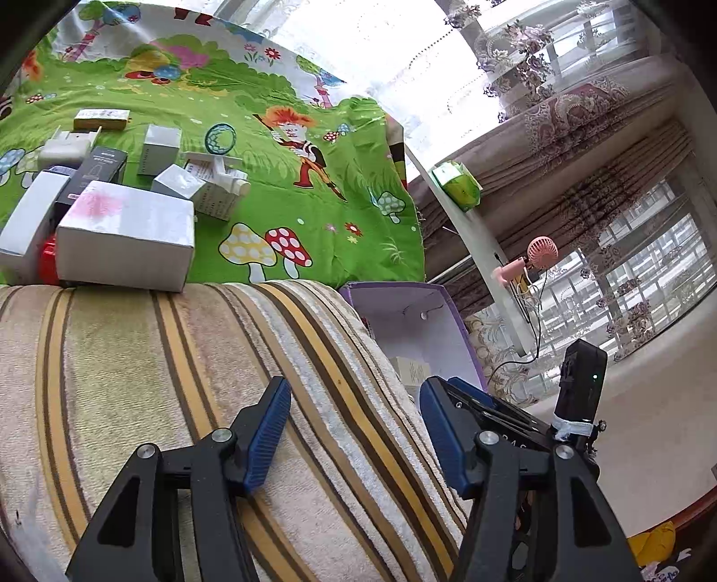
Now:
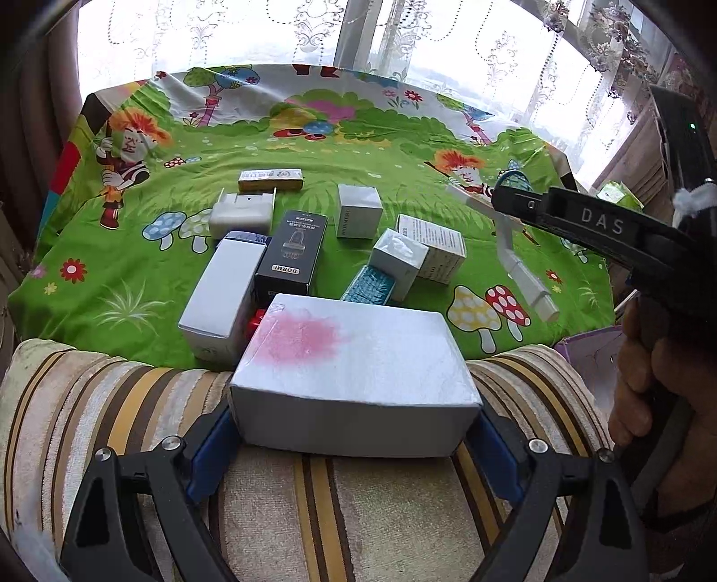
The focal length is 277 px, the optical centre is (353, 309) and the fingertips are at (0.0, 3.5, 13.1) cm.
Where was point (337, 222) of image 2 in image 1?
[139, 160]
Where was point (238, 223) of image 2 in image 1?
[61, 158]
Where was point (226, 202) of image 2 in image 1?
[58, 139]
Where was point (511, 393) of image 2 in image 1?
[245, 302]
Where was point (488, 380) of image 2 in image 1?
[227, 292]
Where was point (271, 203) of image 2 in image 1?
[90, 141]
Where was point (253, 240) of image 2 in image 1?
[62, 172]
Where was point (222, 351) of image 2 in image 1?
[24, 270]
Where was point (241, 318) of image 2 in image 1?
[38, 240]
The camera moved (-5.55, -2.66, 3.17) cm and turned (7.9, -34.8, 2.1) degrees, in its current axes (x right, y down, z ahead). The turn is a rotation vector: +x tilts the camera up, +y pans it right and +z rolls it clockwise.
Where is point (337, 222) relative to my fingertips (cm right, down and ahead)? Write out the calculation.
Match in image 1: (139, 160)
Lens distortion: too large to triangulate
Depth ≈ 26.8 cm
Right of the camera ≈ -1.7 cm
Down from the camera ≈ -8.8 cm
Offset = (right, down, depth) − fingertips = (-1.7, -8.8, 26.8) − (0.0, 3.5, 13.1) = (-1.7, -12.3, 13.7) cm
Between the fingers? no
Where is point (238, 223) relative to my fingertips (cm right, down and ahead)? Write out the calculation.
Match in image 1: (61, 158)
Lens distortion: too large to triangulate
Depth ≈ 22.8 cm
Right of the camera ≈ -10.5 cm
Down from the camera ≈ -7.9 cm
Offset = (right, down, depth) − fingertips = (-10.5, -7.9, 22.8) − (0.0, 3.5, 13.1) = (-10.5, -11.4, 9.7) cm
Between the fingers? no
